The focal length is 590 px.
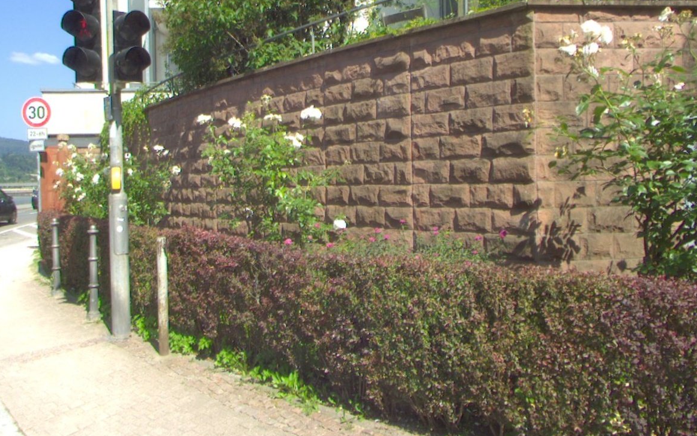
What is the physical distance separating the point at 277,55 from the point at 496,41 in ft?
9.09

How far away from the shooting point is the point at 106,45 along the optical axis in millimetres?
4789

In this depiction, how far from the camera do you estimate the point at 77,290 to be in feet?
23.4

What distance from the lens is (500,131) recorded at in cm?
441

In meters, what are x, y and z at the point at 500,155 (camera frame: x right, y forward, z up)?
(1.10, 4.42, 0.44)

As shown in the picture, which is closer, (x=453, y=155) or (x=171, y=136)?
(x=453, y=155)

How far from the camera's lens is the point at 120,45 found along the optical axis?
471 cm

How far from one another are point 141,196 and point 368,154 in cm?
332

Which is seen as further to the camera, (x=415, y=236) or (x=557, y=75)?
(x=415, y=236)

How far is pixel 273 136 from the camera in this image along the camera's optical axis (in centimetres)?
521

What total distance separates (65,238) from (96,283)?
70.2 inches

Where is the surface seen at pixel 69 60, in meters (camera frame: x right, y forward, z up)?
(-2.25, 4.51, 1.23)

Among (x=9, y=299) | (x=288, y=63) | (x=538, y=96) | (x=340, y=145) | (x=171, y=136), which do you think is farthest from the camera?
(x=171, y=136)

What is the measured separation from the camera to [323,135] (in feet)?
18.4

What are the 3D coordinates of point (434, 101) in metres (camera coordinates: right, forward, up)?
(0.67, 4.76, 0.89)

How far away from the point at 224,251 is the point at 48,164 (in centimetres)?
924

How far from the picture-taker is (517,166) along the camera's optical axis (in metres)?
4.33

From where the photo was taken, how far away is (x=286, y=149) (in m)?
5.42

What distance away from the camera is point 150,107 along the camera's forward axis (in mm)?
8434

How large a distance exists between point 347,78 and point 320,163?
81 cm

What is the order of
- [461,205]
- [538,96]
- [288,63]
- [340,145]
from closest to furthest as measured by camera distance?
[538,96] < [461,205] < [340,145] < [288,63]

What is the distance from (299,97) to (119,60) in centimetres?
182

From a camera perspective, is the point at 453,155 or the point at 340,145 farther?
the point at 340,145
